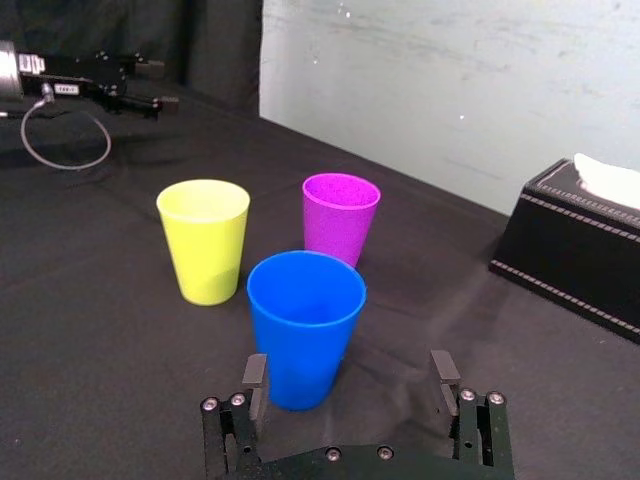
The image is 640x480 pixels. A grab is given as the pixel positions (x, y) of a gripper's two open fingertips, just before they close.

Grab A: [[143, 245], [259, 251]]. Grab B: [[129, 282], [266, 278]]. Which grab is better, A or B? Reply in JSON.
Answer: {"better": "A", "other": "misses"}

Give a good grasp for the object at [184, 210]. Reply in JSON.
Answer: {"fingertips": [[145, 237], [261, 232]]}

